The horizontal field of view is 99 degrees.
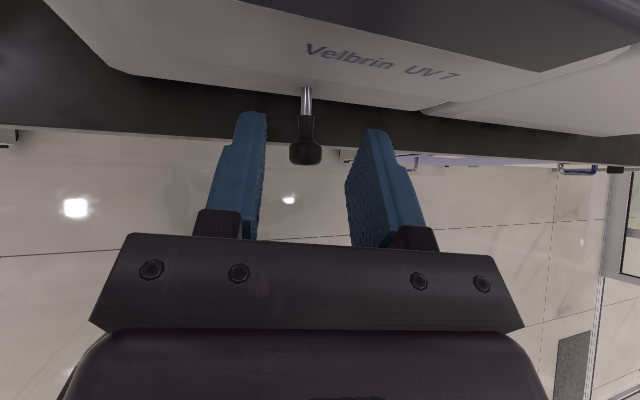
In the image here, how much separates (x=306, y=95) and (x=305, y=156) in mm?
33

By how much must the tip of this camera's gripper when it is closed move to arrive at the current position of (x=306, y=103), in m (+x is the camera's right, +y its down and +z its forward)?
(-0.003, -0.030, 0.017)

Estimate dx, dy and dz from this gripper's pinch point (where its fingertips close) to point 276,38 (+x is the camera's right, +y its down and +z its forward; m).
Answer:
(-0.010, -0.034, -0.035)

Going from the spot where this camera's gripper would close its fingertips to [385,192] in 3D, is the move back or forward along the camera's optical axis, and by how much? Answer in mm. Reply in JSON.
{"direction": "back", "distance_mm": 33}

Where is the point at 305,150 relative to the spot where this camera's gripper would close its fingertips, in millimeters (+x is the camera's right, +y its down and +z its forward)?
(-3, -4, 13)

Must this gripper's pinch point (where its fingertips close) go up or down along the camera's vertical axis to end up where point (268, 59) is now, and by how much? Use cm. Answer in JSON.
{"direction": "up", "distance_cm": 3.5}

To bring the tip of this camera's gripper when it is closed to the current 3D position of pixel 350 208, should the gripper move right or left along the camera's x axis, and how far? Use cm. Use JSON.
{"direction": "right", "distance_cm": 1.9}

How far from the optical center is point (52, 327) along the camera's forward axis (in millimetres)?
798

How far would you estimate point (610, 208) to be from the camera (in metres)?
1.77

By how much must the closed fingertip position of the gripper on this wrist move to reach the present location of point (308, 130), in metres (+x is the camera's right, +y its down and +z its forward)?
(-0.002, -0.015, 0.017)

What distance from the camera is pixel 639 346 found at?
6.963ft

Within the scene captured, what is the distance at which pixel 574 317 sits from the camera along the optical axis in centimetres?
176.5

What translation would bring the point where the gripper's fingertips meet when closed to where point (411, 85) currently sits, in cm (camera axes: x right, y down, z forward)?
(5.1, -3.6, 1.0)

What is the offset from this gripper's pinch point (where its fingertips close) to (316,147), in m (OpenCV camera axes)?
(0.003, -0.006, 0.015)

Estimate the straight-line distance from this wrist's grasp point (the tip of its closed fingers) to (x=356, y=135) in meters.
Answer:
0.09

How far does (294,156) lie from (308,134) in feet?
0.05

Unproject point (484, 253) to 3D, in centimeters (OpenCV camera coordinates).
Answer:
(84.0, 27.3, 141.5)

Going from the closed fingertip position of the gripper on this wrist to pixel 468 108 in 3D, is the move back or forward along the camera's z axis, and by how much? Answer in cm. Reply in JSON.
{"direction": "forward", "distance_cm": 5.3}

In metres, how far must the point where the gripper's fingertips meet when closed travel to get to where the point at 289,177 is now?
0.89
